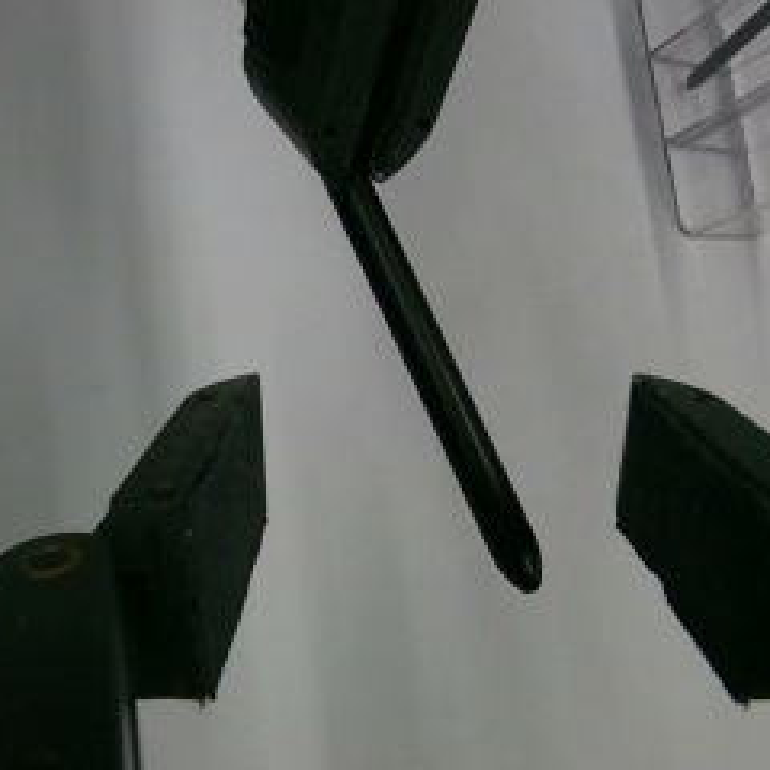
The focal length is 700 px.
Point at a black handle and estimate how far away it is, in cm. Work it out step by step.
Location: (511, 537)
Opposite edges: (346, 182), (532, 587)
Apparent size = sqrt((532 - 346)^2 + (587 - 182)^2) = 446 px
Actual size: about 7.3 cm
Depth = focal length * actual size / apparent size = 700 * 7.3 / 446 = 11.5 cm
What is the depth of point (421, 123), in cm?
11.6
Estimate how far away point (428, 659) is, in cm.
22.6
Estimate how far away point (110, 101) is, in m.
0.207
